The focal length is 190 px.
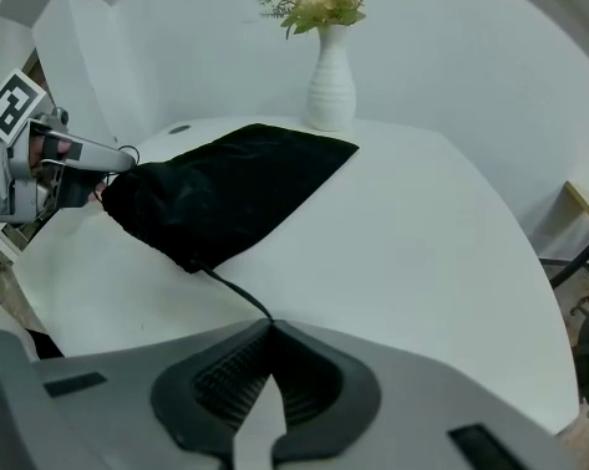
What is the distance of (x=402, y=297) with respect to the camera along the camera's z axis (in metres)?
0.138

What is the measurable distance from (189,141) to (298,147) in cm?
26.2

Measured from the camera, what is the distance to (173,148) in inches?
13.35

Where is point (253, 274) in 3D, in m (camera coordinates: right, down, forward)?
(-0.034, 0.034, 0.155)

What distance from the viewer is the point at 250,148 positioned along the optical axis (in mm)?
289

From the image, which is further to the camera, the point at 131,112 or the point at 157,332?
the point at 131,112

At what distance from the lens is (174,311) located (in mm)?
133

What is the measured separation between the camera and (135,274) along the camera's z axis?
0.495ft

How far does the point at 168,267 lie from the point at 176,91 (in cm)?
78.4

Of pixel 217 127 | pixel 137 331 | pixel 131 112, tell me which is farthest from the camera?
pixel 131 112

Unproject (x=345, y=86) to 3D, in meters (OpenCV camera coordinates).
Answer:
(0.100, -0.271, 0.286)

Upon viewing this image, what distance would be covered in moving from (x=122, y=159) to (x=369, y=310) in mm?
281

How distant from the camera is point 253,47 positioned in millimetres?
429

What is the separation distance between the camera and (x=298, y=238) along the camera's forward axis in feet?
0.587

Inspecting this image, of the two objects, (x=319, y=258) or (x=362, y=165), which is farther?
(x=362, y=165)

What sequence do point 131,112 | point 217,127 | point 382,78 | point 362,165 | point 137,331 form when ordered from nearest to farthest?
point 137,331, point 362,165, point 217,127, point 382,78, point 131,112

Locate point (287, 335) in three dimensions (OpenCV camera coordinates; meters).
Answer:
(-0.003, 0.053, 0.094)

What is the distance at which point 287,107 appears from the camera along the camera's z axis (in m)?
0.580

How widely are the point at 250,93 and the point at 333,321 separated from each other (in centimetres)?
72.1

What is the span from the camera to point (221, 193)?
0.212 m

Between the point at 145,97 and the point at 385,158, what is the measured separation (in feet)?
3.125

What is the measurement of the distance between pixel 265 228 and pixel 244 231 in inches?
0.84

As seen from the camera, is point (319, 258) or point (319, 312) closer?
point (319, 312)
